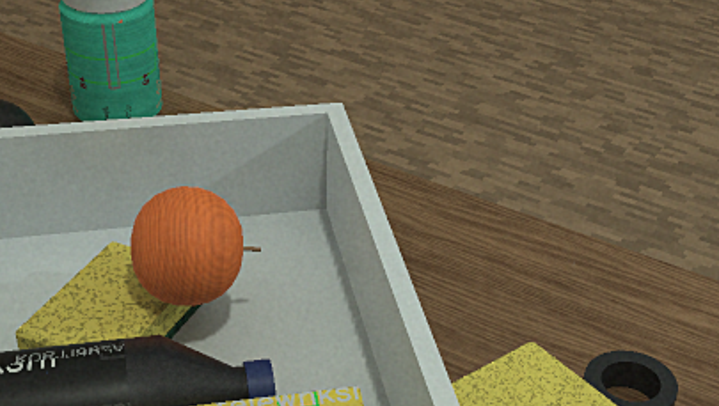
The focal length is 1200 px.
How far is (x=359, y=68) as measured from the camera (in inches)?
114.38

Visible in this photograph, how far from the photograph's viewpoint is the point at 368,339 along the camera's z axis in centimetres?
68.0

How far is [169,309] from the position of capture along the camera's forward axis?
0.664 m

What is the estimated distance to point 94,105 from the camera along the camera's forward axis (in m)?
0.850

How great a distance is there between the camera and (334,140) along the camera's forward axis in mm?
731
